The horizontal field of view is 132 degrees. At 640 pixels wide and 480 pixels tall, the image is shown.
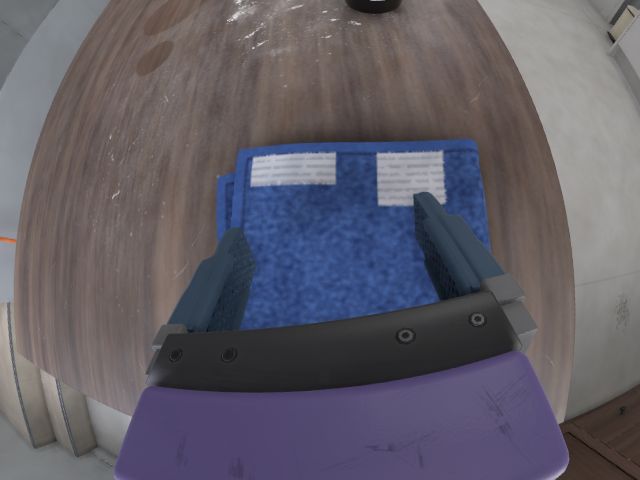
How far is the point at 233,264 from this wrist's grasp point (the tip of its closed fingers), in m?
0.055

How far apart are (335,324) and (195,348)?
0.128ft

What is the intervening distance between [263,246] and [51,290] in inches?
13.72

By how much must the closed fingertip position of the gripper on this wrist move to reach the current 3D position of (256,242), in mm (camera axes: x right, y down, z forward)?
(-49, 6, 37)

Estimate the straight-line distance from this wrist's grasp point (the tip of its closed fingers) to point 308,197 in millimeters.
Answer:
45

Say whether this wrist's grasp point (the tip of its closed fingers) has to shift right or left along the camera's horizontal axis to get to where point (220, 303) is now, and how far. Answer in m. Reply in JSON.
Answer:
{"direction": "left", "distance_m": 0.048}

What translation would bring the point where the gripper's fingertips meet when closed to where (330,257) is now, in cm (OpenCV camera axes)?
(0.2, 1.6, 2.7)

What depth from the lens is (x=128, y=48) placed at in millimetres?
310

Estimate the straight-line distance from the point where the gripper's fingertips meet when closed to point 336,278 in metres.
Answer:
0.038

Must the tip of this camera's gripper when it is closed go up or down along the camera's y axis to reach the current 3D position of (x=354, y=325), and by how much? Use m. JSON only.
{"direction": "down", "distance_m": 0.025}

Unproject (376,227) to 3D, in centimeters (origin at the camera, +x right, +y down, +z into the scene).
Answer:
(3.7, -0.8, 17.8)

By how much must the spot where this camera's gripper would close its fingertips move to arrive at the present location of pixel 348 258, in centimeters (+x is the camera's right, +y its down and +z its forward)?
(1.3, 1.7, 2.5)

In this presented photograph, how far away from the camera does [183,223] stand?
22.6 cm

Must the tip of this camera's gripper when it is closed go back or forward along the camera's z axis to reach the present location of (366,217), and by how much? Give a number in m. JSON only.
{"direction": "forward", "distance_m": 0.027}

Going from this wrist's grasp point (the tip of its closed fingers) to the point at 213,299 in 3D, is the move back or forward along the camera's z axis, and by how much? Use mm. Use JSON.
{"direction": "back", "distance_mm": 49}

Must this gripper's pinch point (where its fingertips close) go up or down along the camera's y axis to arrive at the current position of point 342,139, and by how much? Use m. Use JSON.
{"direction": "up", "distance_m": 0.076}

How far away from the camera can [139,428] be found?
0.149 feet

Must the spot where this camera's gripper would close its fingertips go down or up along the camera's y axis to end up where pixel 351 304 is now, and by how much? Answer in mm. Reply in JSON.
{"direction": "down", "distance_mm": 46}

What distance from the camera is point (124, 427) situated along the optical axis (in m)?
0.986

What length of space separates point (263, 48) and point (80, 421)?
199.0 cm
